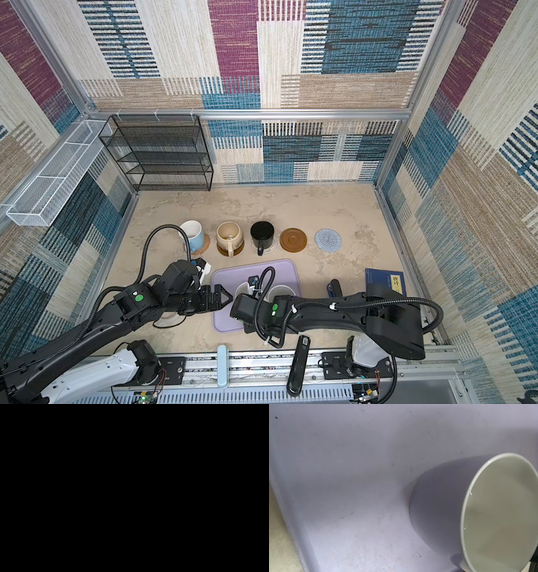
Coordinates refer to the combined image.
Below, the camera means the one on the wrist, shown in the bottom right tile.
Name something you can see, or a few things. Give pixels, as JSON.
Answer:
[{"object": "lavender cup", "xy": [439, 503]}]

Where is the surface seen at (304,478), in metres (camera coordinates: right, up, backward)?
(-0.068, 0.005, -0.177)

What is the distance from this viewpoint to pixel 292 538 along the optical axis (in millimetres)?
166

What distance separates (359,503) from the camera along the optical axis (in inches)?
7.56

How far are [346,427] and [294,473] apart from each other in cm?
4.8

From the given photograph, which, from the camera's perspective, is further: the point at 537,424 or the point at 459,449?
the point at 537,424

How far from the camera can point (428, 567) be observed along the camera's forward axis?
0.715 feet

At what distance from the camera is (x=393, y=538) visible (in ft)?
0.668

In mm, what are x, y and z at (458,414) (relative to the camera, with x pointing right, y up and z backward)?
(57, 68, -227)

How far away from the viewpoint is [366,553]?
19.5 centimetres

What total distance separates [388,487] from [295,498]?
0.068m

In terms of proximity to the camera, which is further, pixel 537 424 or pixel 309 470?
pixel 537 424

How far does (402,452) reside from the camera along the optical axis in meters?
0.205

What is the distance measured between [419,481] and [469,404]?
3.79 inches

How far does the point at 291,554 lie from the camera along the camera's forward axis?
0.579ft

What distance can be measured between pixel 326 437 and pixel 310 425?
12 mm

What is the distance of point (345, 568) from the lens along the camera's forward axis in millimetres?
188

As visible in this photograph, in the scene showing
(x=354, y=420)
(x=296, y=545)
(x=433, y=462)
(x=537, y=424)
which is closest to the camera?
(x=296, y=545)
